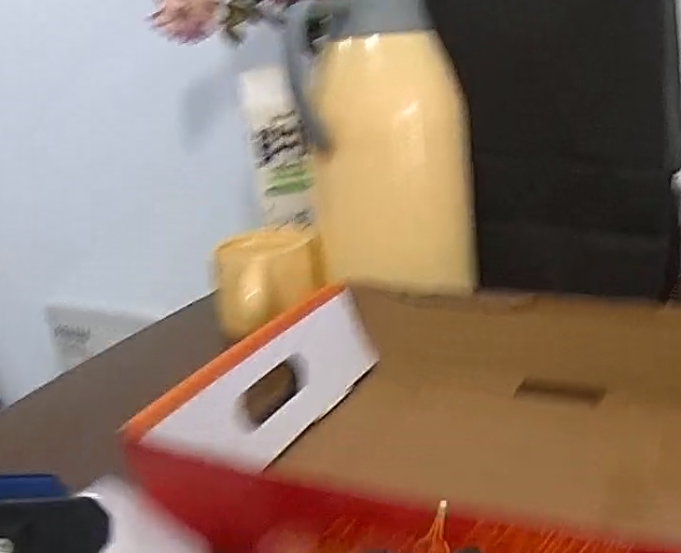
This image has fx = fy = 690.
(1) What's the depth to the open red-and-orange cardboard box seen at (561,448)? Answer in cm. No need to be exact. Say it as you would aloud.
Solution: Thirty-nine centimetres.
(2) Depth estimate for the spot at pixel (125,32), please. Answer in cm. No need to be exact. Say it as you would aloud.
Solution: One hundred five centimetres.
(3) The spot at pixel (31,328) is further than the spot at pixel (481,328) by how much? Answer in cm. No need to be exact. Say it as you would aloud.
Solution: One hundred four centimetres.
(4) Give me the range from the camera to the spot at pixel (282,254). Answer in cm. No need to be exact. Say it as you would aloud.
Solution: Sixty centimetres.
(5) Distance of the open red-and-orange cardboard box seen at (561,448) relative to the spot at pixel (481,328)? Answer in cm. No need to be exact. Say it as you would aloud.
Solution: Eleven centimetres.
